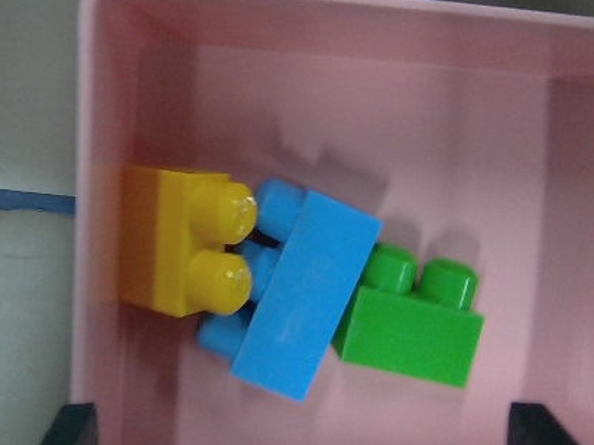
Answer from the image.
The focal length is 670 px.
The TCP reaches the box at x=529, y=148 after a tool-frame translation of 128 millimetres right, 49 millimetres up and 195 millimetres forward.
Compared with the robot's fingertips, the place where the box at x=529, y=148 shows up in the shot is higher.
